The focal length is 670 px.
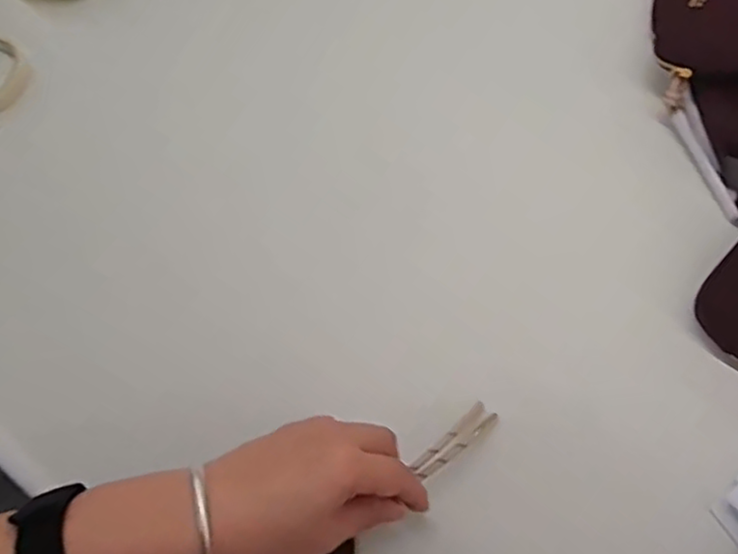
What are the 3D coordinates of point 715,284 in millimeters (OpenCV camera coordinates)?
(241, 5, 436)

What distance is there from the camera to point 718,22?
0.487 meters

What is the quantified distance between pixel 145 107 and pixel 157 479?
1.298ft

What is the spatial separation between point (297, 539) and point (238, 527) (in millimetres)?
32

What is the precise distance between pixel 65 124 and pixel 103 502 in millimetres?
400

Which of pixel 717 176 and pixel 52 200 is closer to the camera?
pixel 717 176

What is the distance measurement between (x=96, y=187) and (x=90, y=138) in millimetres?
44

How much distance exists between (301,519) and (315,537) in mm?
15

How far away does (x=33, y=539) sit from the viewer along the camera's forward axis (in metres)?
0.338

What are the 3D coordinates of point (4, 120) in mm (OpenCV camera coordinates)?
(-311, -137, 619)

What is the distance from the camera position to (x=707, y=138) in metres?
0.490

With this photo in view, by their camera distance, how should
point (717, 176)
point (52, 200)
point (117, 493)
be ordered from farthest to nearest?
point (52, 200) → point (717, 176) → point (117, 493)

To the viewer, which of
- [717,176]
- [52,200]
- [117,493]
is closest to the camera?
[117,493]

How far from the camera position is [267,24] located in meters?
0.646

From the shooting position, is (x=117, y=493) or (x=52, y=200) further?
(x=52, y=200)

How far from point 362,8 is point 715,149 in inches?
14.09

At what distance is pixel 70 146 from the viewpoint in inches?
24.71

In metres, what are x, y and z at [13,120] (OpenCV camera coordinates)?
(-0.305, -0.137, 0.620)

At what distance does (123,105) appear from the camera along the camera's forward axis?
63.9 cm

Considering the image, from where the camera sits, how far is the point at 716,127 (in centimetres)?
48.6

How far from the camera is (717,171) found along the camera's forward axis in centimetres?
48.4

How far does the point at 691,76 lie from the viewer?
0.491 meters
